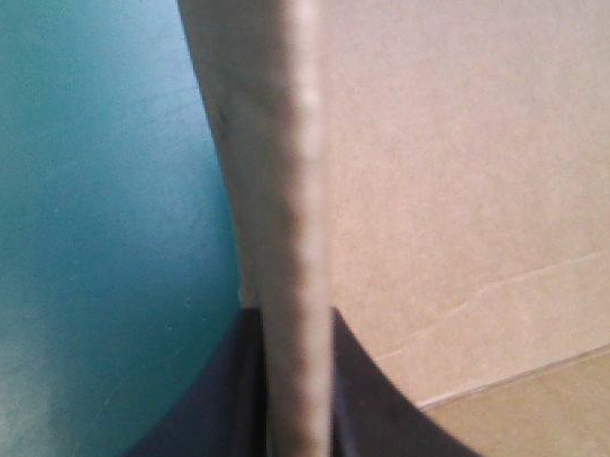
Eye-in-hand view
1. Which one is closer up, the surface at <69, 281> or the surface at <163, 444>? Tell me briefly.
The surface at <163, 444>.
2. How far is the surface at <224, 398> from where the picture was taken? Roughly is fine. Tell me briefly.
About 82 millimeters from the camera.
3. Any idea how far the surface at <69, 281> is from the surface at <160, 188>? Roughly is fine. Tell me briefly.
The distance is about 63 millimeters.
